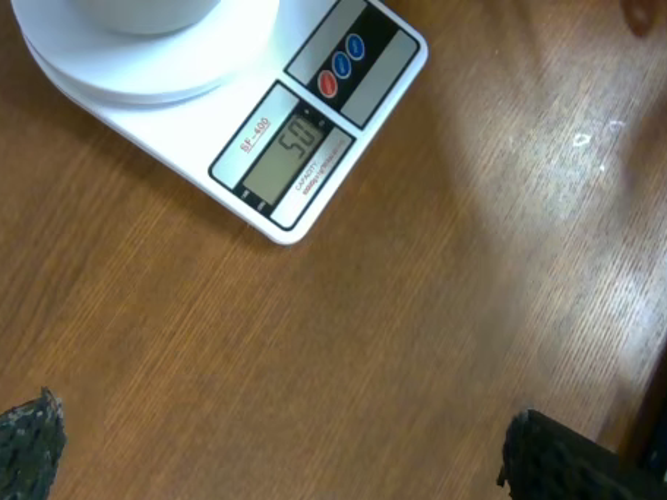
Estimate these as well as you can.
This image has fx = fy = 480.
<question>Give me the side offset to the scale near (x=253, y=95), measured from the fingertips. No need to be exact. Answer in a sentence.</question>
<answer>It comes to 2 centimeters to the left.</answer>
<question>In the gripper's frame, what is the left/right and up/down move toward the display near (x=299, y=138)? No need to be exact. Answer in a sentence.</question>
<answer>The offset is 0 centimeters to the right and 2 centimeters up.</answer>
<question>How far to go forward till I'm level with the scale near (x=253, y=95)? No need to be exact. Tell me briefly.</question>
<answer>21 centimeters in the pointing direction.</answer>
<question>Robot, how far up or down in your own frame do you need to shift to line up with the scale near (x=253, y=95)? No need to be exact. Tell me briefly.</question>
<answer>4 centimeters up.</answer>
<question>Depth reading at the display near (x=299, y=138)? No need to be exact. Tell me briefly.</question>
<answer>Looks like 26 centimeters.</answer>
